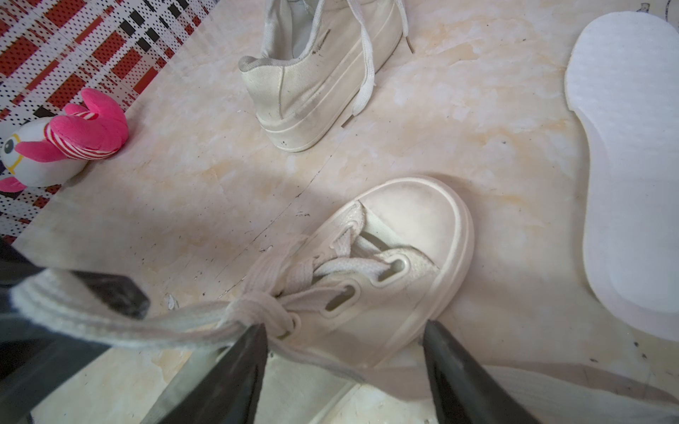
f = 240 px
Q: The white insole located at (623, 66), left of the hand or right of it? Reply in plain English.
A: I'd say right.
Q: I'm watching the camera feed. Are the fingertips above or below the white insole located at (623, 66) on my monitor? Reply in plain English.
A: The fingertips appear below the white insole located at (623, 66) in the image.
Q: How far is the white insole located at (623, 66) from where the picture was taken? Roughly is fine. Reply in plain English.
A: The depth is 189 millimeters.
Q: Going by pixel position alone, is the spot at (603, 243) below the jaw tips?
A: No.
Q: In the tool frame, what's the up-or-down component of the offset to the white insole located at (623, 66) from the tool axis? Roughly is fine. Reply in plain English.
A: That's 98 millimeters up, gripper frame.
